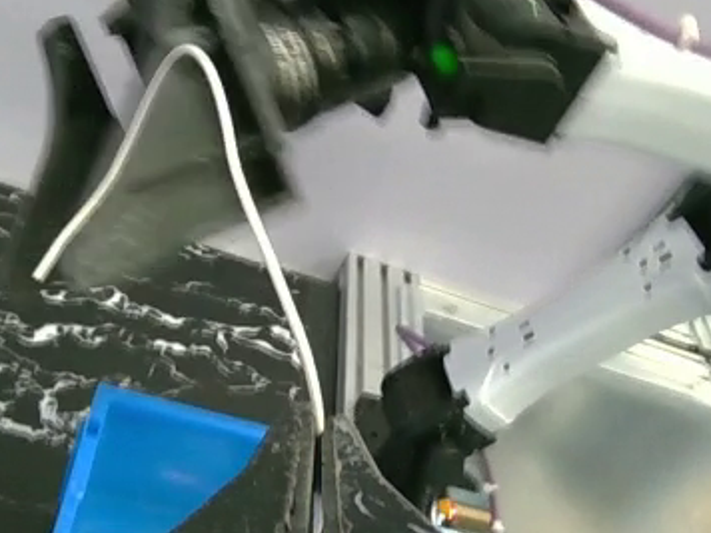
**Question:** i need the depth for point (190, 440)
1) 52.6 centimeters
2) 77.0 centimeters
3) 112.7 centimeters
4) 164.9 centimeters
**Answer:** 1

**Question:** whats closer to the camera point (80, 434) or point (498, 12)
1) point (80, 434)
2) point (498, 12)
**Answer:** 2

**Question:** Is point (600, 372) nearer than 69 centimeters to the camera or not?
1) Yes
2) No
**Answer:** 2

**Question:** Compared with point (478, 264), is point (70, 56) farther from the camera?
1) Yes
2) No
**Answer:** 2

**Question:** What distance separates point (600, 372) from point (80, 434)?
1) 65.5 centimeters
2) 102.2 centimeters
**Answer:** 1

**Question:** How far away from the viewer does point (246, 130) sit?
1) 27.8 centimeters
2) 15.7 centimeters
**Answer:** 1

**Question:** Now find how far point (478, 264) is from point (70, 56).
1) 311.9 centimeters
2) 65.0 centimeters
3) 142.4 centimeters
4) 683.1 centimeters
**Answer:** 2

